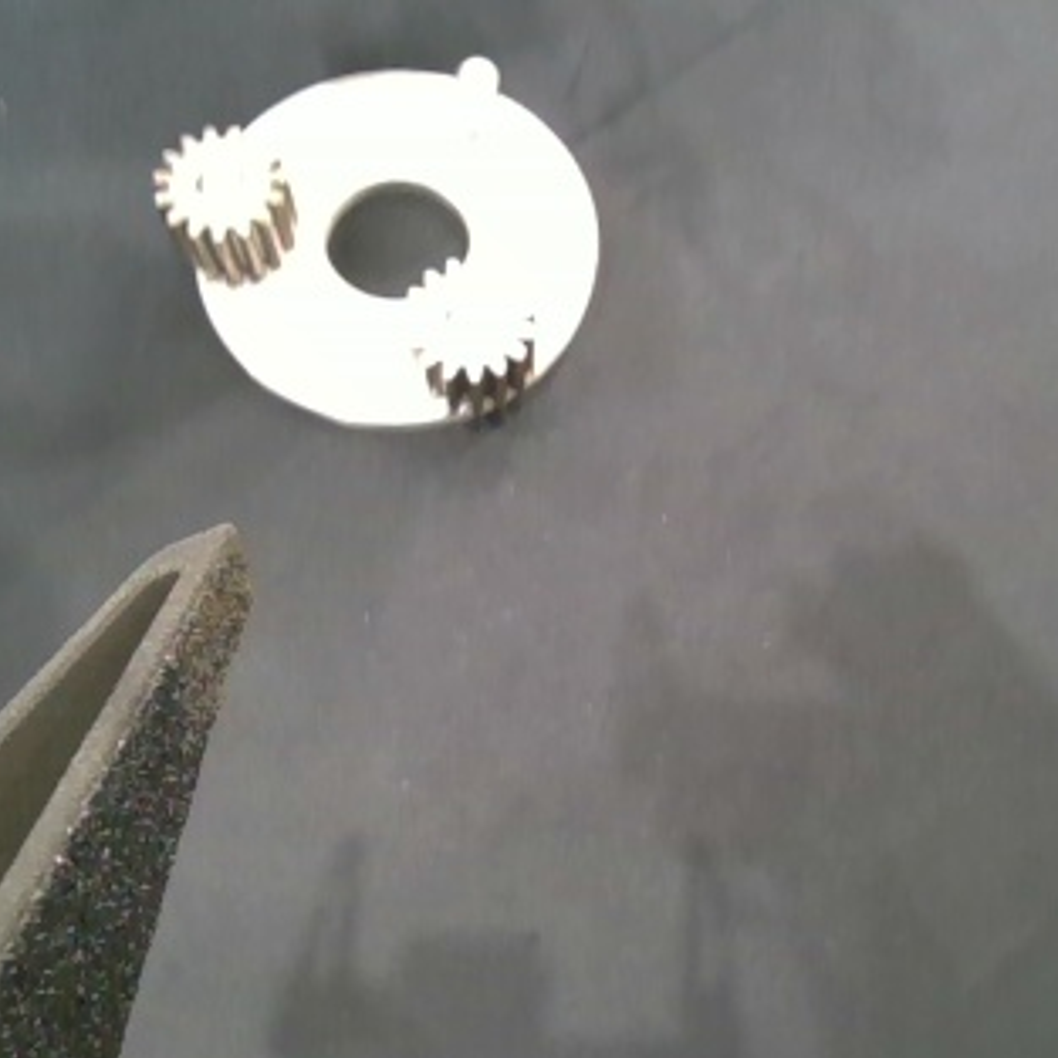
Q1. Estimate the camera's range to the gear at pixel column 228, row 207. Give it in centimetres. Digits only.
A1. 35.0

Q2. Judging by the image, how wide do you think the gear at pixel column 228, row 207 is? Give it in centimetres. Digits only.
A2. 4.2

